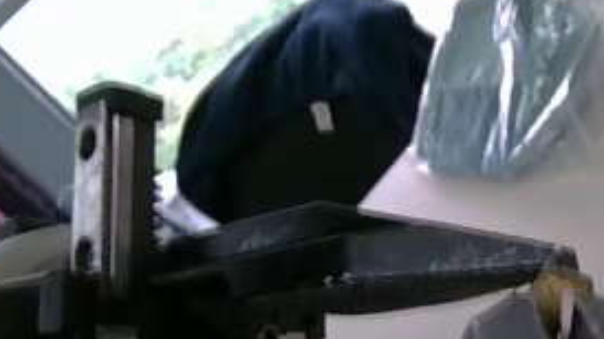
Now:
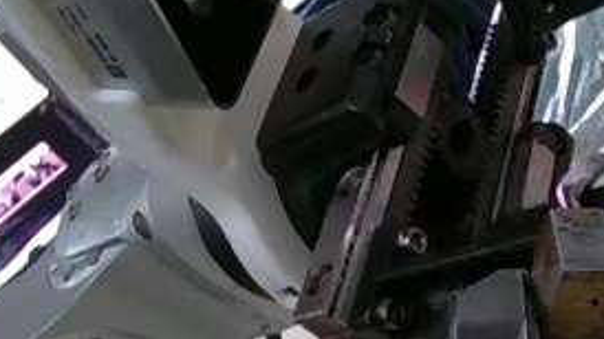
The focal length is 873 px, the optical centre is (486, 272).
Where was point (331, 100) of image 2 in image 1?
moved
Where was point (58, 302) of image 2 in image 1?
moved
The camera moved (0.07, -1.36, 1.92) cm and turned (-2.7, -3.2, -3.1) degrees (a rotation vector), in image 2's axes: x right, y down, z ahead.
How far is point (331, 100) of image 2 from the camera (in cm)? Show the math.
In image 1: it moved, so can't triangulate
Depth: about 15.0 cm
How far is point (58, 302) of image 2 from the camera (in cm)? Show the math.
In image 1: it moved, so can't triangulate
Depth: about 18.9 cm
